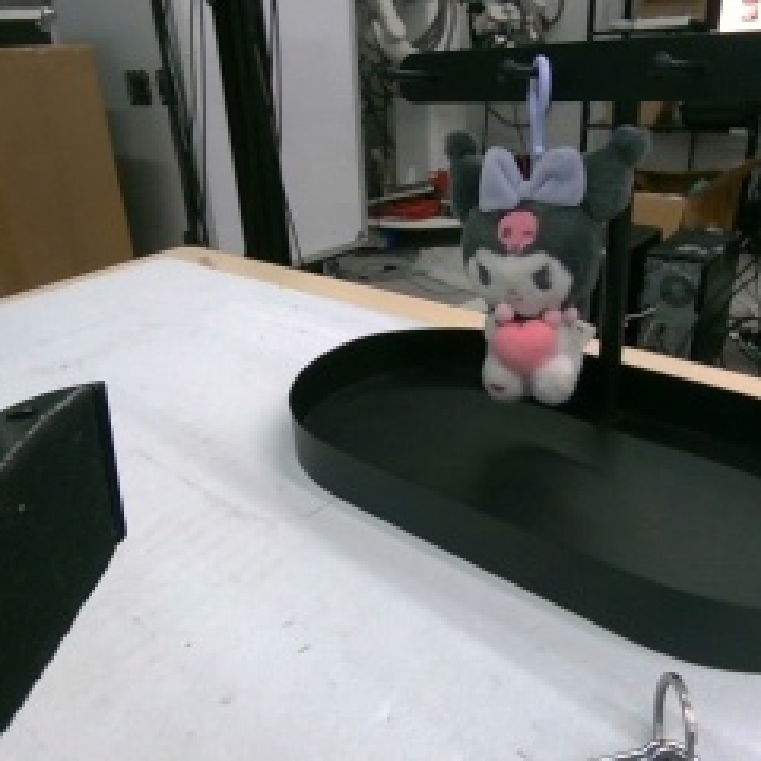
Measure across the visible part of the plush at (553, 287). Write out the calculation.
True size ~ 11.9 cm
Edges: (548, 150), (558, 400)
Apparent size = sqrt((558 - 548)**2 + (400 - 150)**2) = 250 px
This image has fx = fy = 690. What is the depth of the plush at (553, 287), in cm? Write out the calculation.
Distance from the camera = focal length * true size / apparent size = 690 * 11.9 / 250 = 32.8 cm
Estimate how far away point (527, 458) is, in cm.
35.8
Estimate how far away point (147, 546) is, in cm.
31.3
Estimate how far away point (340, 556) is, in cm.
29.9
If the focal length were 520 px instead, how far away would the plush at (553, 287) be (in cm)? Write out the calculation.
Distance from the camera = focal length * true size / apparent size = 520 * 11.9 / 250 = 24.8 cm
